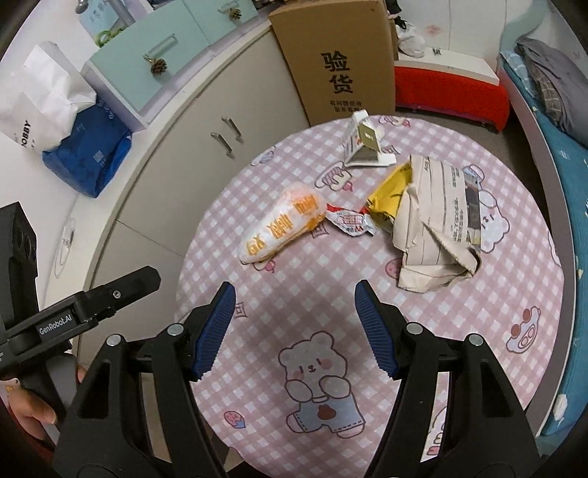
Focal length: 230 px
Report the depth value at the spot at pixel [435, 198].

20.0 cm.

I wonder if the spot at pixel [234, 166] is further away from the camera than the spot at pixel [167, 141].

Yes.

distance camera the spot at pixel [441, 164]

20.5 cm.

Please determine how far apart the spot at pixel [167, 141] and the spot at pixel [393, 345] are.

58.1 cm.

